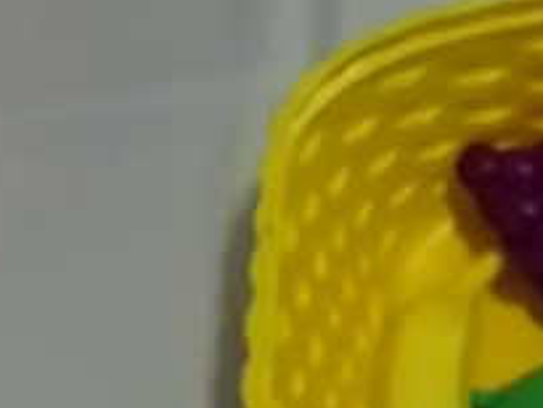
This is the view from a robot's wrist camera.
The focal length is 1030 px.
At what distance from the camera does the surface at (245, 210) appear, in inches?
17.4 inches
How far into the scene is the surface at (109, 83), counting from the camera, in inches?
19.3 inches
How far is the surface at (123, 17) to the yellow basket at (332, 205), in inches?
8.4 inches
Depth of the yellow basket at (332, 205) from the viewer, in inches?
13.4 inches
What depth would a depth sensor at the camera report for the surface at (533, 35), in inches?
12.9 inches
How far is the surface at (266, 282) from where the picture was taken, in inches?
12.2 inches
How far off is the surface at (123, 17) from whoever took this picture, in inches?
19.9 inches
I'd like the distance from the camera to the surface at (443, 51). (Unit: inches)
13.0 inches
